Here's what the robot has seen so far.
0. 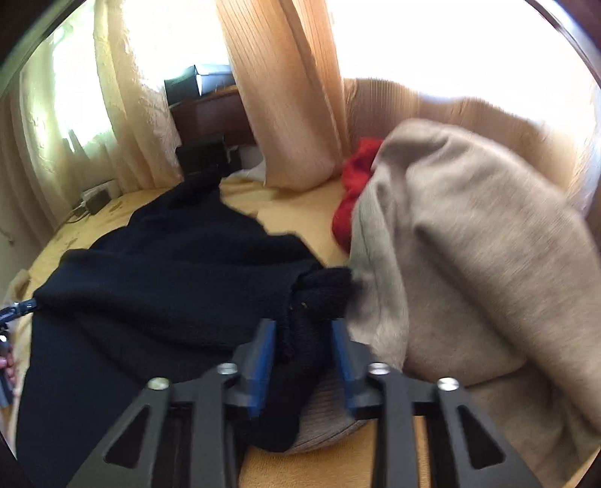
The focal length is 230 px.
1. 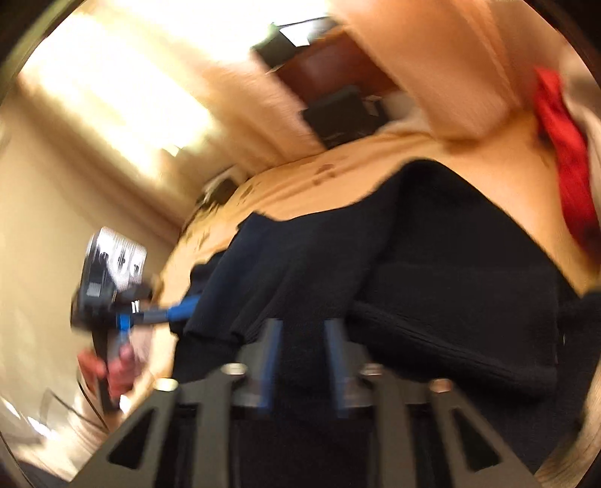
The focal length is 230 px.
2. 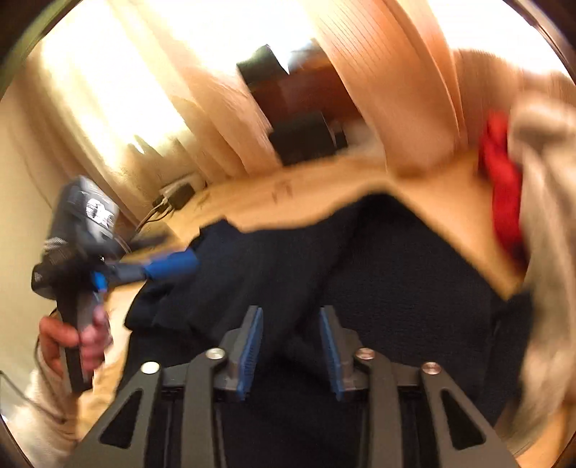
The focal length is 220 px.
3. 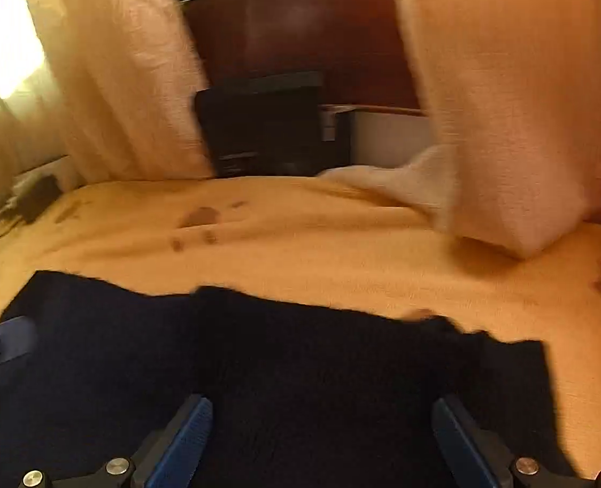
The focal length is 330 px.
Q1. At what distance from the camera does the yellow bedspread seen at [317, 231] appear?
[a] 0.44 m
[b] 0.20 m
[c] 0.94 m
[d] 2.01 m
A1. b

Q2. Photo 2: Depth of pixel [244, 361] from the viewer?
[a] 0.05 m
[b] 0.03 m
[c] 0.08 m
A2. c

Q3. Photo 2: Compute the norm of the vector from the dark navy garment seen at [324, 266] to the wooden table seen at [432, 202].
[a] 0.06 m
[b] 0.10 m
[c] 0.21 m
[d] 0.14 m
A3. d

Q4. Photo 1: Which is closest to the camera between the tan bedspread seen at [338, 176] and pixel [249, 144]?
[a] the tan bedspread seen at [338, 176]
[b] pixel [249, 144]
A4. a

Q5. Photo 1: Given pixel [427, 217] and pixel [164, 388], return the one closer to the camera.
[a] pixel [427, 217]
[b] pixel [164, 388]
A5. b

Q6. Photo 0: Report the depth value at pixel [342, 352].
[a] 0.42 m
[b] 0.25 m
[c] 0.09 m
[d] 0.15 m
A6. c

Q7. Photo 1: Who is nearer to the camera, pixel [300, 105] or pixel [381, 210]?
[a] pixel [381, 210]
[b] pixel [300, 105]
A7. a

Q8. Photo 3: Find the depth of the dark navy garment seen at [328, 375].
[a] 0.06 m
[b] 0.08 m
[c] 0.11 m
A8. c

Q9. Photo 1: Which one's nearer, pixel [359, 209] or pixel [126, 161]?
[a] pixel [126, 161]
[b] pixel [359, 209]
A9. b

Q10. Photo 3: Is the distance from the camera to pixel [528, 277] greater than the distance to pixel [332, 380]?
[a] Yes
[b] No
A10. a

